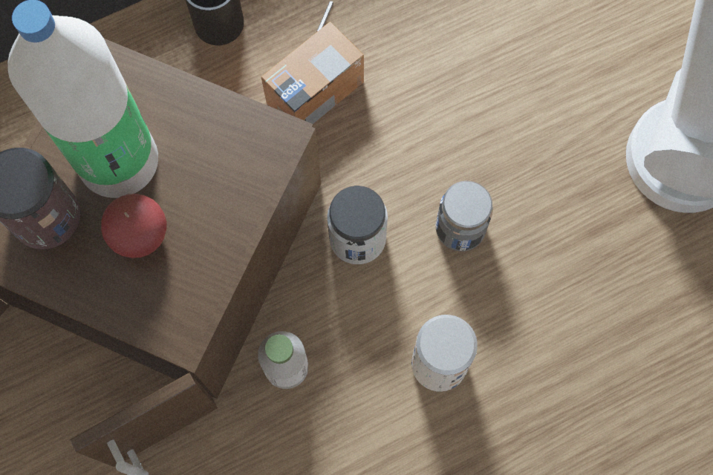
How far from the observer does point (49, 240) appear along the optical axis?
1076 millimetres

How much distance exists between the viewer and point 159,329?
1.075 meters

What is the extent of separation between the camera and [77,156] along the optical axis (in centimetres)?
100.6

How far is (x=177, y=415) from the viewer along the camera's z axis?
44.90 inches

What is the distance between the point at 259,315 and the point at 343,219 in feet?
0.559

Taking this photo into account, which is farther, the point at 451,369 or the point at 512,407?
the point at 512,407

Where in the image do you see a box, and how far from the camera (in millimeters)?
[315,76], 1267 millimeters

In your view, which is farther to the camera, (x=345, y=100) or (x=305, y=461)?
(x=345, y=100)

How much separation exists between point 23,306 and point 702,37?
2.700ft

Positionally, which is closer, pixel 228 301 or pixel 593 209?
pixel 228 301

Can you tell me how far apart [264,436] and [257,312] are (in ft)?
0.480

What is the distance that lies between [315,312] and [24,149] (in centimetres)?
40.5

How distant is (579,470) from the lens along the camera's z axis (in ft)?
3.939

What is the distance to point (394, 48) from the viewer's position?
1363mm

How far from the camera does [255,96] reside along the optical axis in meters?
1.344

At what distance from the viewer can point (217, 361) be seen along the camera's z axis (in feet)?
3.755

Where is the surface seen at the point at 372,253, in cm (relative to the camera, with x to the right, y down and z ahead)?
(1.9, 1.9, 124.2)

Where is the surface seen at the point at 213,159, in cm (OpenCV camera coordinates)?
(-15.5, -8.4, 113.1)
